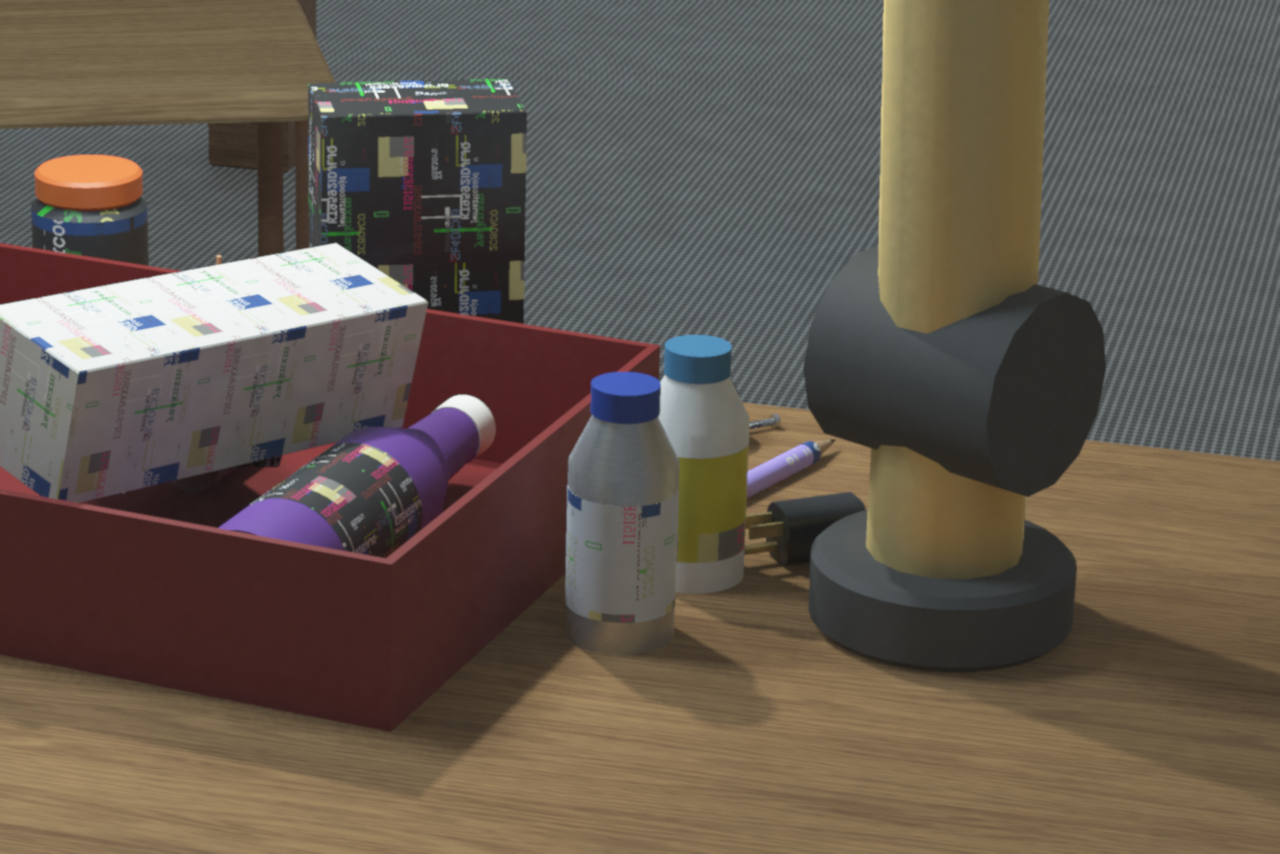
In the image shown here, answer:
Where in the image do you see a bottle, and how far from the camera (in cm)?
[622,521], 156.8 cm

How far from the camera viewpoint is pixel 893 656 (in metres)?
1.581

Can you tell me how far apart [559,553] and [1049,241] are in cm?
308.6

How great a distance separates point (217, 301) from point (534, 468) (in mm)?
161

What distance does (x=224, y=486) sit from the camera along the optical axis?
5.761 ft

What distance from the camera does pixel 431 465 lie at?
65.36 inches

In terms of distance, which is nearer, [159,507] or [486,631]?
[486,631]

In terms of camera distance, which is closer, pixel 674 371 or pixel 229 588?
pixel 229 588

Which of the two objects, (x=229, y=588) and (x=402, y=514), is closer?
(x=229, y=588)

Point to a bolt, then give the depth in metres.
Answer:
[770, 422], 1.855 metres

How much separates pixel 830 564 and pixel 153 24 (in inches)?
89.89

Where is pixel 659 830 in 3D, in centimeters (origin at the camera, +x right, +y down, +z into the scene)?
(0.8, 15.8, 143.3)

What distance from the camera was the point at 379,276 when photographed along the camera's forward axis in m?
1.698

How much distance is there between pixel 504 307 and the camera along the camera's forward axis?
182.8 centimetres

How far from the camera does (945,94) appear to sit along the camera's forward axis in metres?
1.510

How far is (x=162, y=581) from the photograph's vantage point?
1529 millimetres

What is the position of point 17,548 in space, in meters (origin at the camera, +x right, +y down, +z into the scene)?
(-0.264, 0.051, 1.551)

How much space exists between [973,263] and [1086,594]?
20.5 centimetres

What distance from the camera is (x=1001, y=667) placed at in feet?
5.201
